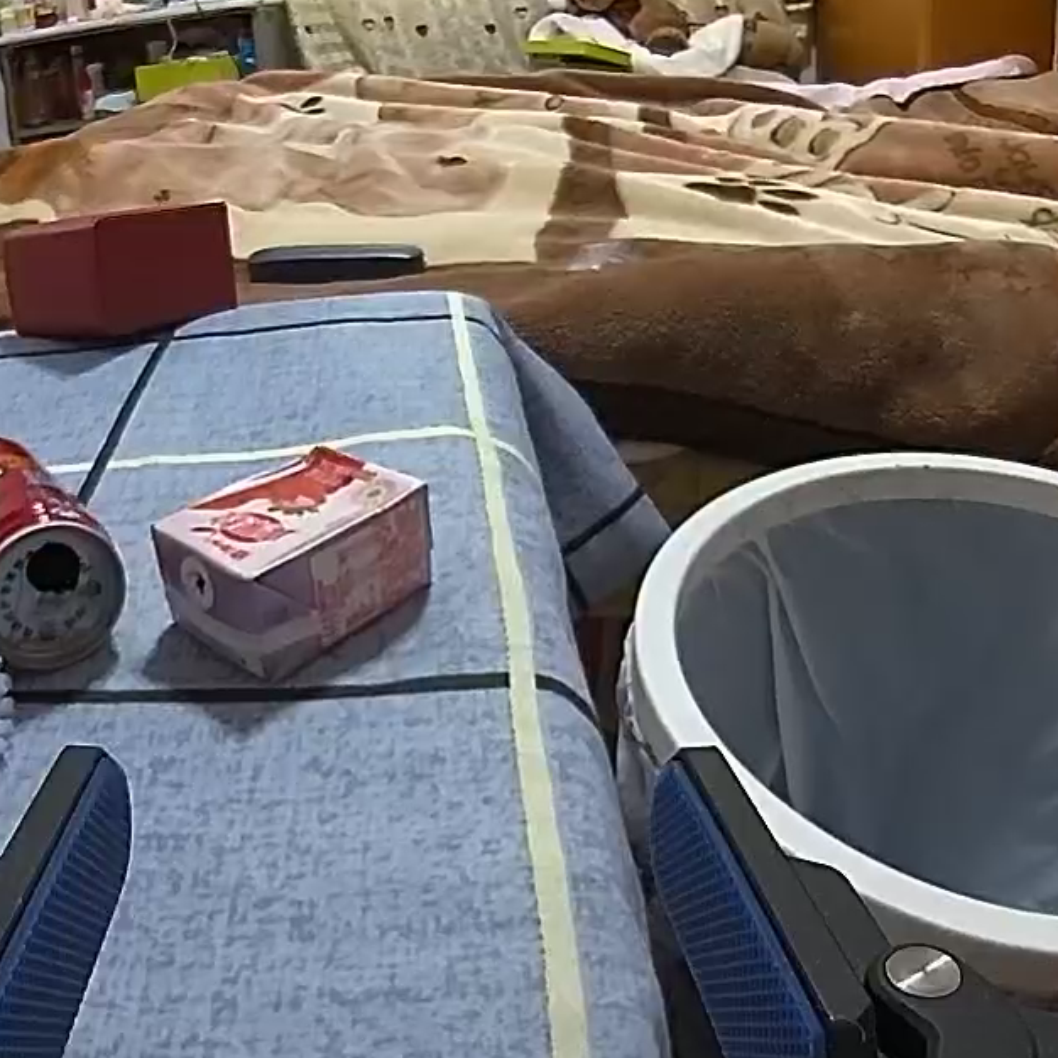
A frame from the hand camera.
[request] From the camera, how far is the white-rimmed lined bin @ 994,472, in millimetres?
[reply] ~349 millimetres
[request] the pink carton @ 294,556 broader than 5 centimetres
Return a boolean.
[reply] True
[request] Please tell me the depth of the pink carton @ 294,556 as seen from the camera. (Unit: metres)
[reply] ~0.28 metres
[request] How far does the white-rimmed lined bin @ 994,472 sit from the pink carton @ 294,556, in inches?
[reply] ~11 inches
